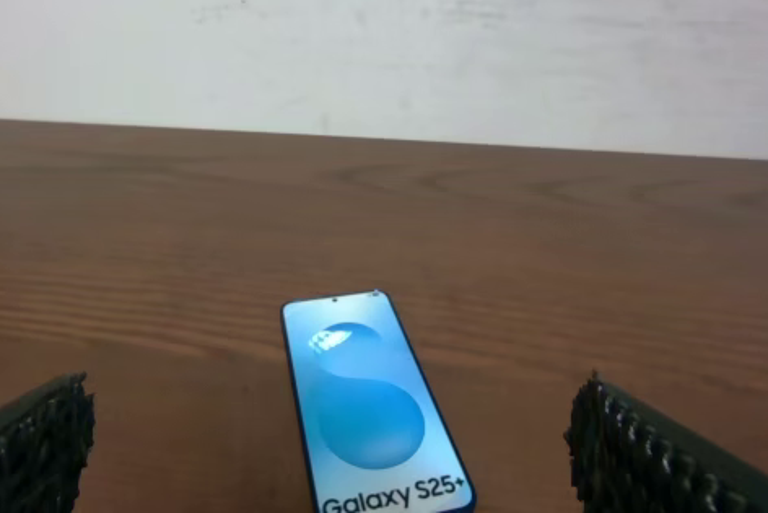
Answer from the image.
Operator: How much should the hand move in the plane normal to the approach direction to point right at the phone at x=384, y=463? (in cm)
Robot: 2.5 centimetres right, 14.7 centimetres down
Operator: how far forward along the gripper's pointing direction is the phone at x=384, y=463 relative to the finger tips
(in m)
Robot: 0.108 metres
